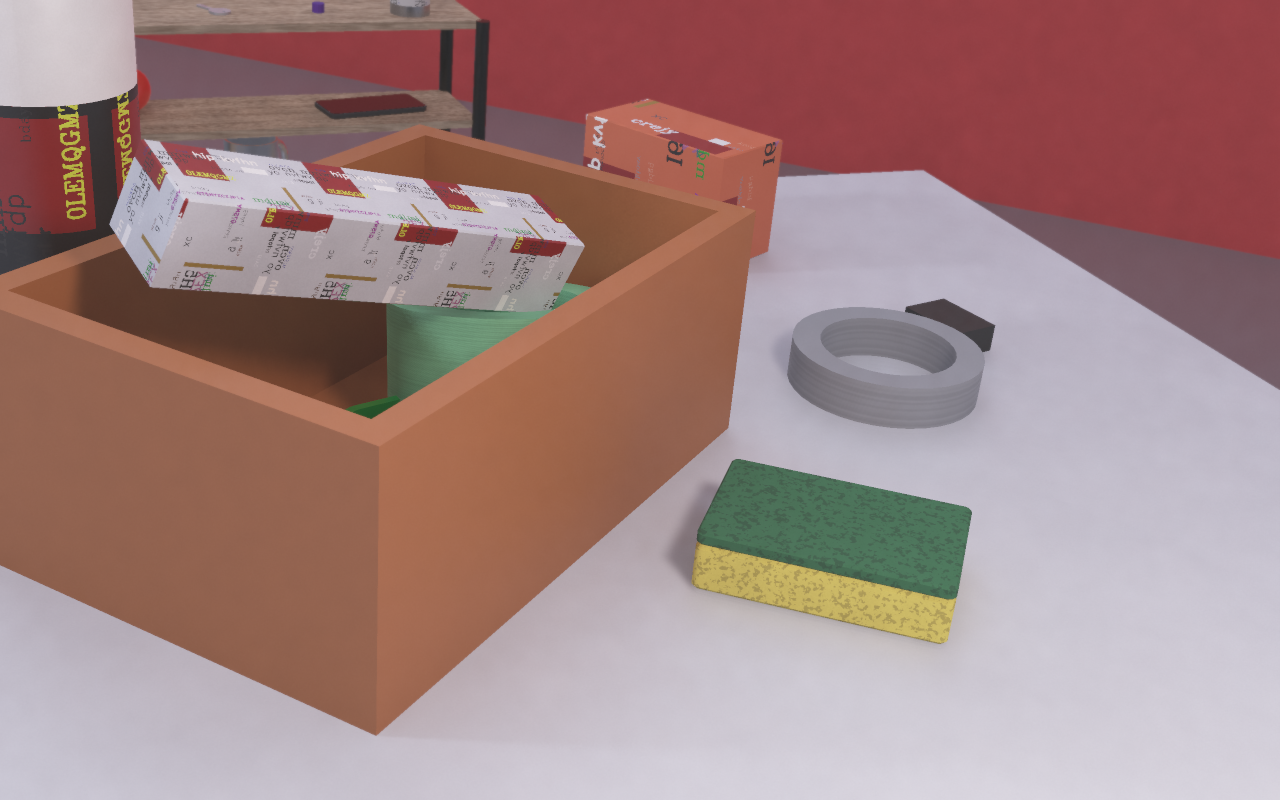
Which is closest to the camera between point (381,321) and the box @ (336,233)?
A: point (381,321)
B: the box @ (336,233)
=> B
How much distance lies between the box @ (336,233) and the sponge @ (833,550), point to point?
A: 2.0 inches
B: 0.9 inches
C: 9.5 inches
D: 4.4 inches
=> C
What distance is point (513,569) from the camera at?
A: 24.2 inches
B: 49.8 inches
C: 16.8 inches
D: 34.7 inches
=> A
